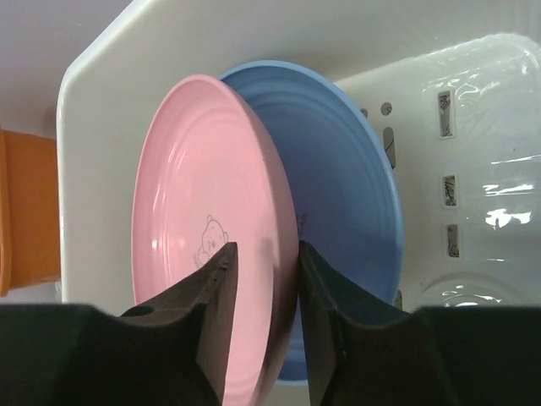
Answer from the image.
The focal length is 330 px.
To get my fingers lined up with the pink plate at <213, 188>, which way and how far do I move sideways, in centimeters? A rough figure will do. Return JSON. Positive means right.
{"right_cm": -3}
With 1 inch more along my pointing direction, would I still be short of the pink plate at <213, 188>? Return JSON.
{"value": true}
